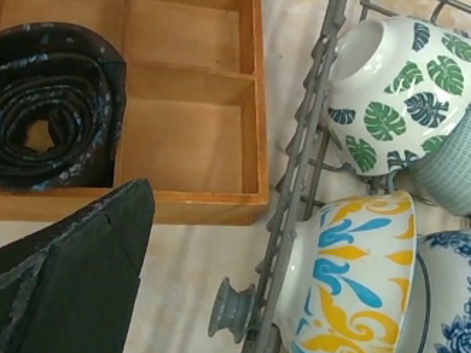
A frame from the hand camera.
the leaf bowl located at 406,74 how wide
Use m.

To fit around the leaf bowl located at 406,74, the fingers should spread 0.083 m.

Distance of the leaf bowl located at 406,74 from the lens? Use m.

The estimated depth of the leaf bowl located at 406,74 from the camera is 0.327 m.

